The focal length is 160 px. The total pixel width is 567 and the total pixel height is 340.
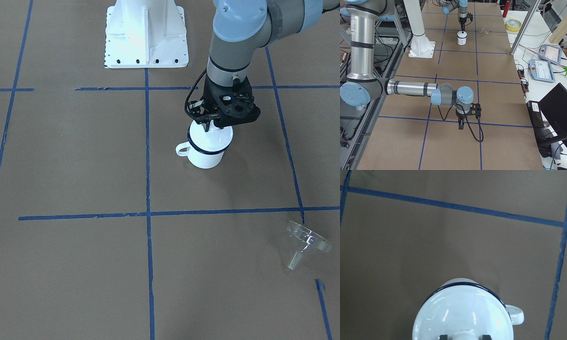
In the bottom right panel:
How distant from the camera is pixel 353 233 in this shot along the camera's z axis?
29.2 centimetres

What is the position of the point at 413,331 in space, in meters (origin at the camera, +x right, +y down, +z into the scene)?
(-0.040, 0.075, 0.163)

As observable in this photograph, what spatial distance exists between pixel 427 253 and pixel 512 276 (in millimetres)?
153

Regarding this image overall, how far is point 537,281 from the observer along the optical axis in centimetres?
28.7

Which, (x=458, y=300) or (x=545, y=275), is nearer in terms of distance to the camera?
(x=458, y=300)

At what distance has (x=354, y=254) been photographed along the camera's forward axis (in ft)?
0.955

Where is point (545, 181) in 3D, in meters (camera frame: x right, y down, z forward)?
(0.162, -0.132, 0.289)

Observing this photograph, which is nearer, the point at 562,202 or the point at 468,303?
the point at 468,303

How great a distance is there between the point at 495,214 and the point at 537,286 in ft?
0.476

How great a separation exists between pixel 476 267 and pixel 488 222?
8.0 cm

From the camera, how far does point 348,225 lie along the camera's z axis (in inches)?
11.49

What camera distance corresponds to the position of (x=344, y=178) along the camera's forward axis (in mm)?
293

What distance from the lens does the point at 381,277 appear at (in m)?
0.290

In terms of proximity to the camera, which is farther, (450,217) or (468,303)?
(450,217)

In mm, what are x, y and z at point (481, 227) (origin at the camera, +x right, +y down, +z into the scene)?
(48, -50, 289)

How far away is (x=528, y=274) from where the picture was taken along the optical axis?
28.7 cm

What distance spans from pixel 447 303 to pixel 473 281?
0.127 meters

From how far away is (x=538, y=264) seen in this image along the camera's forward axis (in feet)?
0.943

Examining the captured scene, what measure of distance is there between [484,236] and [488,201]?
2.42 inches

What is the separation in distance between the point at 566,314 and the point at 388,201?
0.371m

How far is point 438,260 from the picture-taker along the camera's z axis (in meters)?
0.289
